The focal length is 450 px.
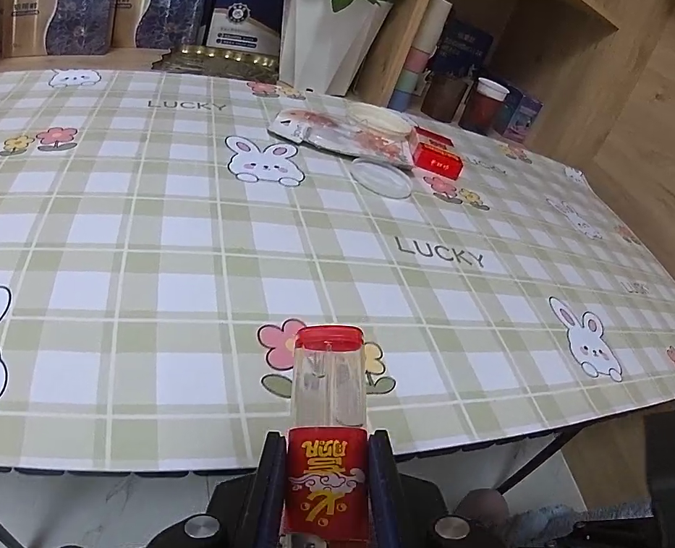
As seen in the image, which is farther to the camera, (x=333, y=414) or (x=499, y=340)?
(x=499, y=340)

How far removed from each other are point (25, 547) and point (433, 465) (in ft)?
2.39

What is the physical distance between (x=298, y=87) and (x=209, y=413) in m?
0.64

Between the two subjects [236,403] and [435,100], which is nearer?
[236,403]

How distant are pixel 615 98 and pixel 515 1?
37.5 cm

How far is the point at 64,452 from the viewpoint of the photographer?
6.25 inches

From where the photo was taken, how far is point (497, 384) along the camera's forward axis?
27.8cm

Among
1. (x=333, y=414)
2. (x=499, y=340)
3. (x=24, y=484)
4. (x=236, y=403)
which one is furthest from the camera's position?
(x=24, y=484)

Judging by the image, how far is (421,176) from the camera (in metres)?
0.50

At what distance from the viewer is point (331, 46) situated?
0.65 meters

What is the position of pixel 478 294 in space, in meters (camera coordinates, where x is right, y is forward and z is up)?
(0.115, 0.352, -0.015)

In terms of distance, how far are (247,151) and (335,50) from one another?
346 mm

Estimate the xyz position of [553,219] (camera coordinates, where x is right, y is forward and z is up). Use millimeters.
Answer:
(299, 565, 82)

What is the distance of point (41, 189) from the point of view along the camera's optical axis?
28.7 centimetres

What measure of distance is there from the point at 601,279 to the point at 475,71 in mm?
724

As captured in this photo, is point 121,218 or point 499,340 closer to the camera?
point 121,218

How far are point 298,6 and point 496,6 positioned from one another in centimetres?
61.8

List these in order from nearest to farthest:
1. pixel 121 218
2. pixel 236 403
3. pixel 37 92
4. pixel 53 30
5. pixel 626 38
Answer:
pixel 236 403 < pixel 121 218 < pixel 37 92 < pixel 53 30 < pixel 626 38

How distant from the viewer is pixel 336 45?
645 millimetres

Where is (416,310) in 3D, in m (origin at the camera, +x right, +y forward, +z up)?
(0.055, 0.309, -0.025)

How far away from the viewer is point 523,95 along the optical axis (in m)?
0.86

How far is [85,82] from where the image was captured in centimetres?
46.4

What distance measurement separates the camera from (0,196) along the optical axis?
26.8cm
